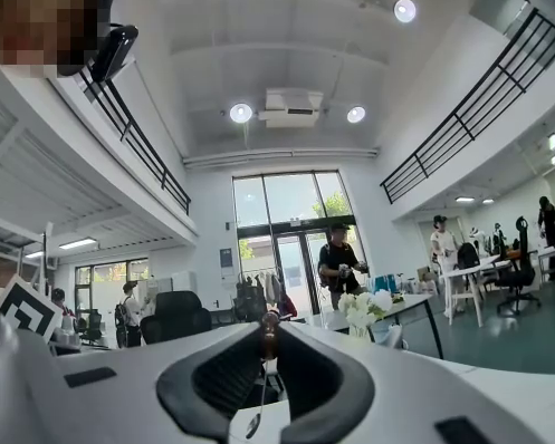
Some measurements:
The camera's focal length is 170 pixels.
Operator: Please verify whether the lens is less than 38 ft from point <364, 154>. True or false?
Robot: true
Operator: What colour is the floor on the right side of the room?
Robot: Dark green
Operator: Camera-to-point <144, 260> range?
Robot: 12.0 ft
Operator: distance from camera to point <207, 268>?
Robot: 11.9 ft
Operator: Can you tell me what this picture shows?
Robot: A wide-angle view past a dark gripper into a bright, high-ceilinged workspace with upper balconies, desks, office chairs and several people standing around.
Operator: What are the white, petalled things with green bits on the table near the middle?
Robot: White flowers
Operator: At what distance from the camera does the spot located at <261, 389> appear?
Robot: 2.4 ft
